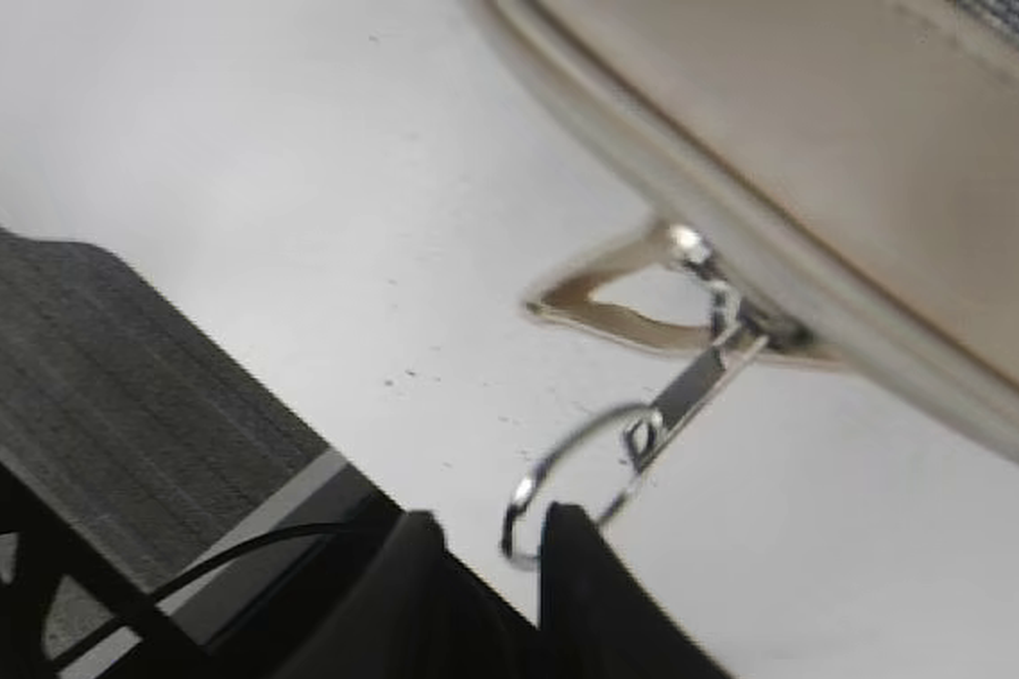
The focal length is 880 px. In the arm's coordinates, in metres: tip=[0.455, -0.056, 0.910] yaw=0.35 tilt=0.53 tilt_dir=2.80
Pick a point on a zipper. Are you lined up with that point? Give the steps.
Zipper: at (720, 343)
Going straight down, the gripper lands at: (686, 439)
Offset right in the picture ≈ 0.009 m
Offset up in the picture ≈ 0.028 m
Picture right, in the arm's axes = (cos(yaw), sin(yaw)) = (cos(0.35), sin(0.35)) = (0.939, 0.343)
Picture up, in the arm's axes = (-sin(yaw), cos(yaw)) = (-0.343, 0.939)
Move = offset right × picture right + offset up × picture up = 0.009 × (0.939, 0.343) + 0.028 × (-0.343, 0.939) = (-0.001, 0.029) m
Goal = tip + move = (0.455, -0.056) + (-0.001, 0.029) = (0.454, -0.027) m
Length of the move = √((-0.001)² + 0.029²) = 0.029 m
Lined up (within 0.02 m)? 0.029 ≥ 0.02, so no
